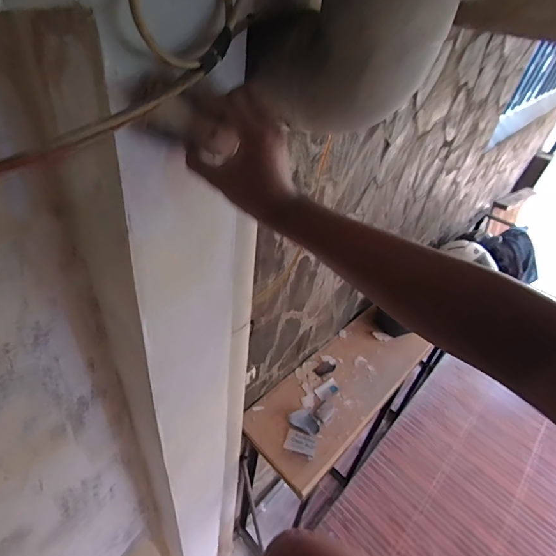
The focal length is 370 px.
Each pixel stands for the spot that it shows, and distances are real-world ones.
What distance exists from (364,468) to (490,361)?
2.406 m

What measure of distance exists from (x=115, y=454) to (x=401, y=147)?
3.667 ft

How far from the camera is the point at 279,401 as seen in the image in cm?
135.1

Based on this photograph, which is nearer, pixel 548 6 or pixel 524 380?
pixel 524 380

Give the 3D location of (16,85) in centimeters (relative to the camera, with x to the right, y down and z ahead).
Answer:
(-26.7, -19.7, 34.5)

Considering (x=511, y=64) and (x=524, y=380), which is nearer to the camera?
(x=524, y=380)

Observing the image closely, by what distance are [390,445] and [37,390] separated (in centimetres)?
243.8

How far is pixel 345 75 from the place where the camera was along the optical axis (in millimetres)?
349

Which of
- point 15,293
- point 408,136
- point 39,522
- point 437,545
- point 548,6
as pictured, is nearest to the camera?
point 15,293

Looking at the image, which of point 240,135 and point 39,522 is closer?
point 240,135

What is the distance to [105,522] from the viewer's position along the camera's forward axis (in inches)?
40.59

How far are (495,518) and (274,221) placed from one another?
2.727 metres

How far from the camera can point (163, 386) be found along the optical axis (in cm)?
60.0

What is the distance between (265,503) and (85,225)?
2.129 metres

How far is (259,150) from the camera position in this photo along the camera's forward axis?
0.320 meters

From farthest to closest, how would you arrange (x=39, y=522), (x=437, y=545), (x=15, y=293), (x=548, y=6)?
(x=437, y=545) > (x=39, y=522) > (x=548, y=6) > (x=15, y=293)

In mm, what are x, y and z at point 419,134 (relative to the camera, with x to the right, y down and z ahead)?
(441, -457, 1167)

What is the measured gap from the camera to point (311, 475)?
3.902 ft

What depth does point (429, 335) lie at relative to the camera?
34.2cm

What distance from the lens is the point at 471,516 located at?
7.638 ft

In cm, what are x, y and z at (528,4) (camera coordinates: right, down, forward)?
(47.1, -52.0, 69.5)

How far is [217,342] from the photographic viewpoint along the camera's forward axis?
645 millimetres

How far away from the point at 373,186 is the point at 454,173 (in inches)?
30.94
